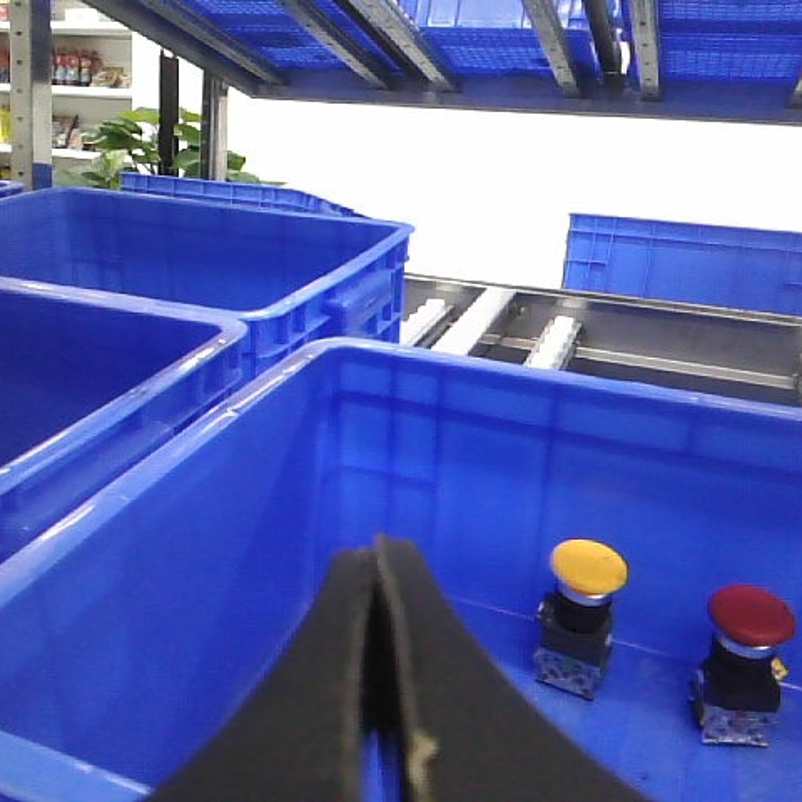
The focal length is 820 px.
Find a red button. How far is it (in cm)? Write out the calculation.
Location: (749, 614)
Edges: (710, 615), (792, 615)
Size in the image = 792 − 710 = 82 px
Actual size ≈ 3.8 cm
Depth = focal length × actual size ÷ size in the image = 820 × 3.8 ÷ 82 = 38.0 cm
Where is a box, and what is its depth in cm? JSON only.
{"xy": [84, 669], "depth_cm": 30.8}
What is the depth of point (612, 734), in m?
0.424
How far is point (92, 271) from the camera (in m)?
0.934
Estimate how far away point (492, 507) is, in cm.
48.2
